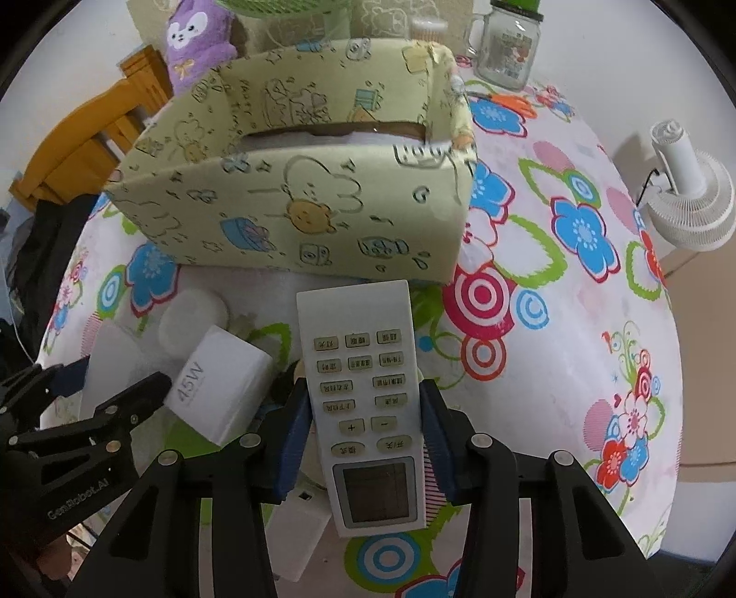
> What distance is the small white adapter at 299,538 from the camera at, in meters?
0.098 m from the camera.
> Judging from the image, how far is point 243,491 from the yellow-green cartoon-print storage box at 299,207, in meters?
0.103 m or so.
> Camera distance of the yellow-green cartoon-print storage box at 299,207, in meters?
0.110 m or so.
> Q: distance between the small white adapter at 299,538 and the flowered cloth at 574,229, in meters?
Just about 0.283 m.
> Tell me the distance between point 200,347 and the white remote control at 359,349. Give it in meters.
About 0.097 m, straight-line.
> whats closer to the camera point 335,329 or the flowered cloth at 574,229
That would be point 335,329.
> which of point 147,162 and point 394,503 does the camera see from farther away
Point 147,162 is the farther one.
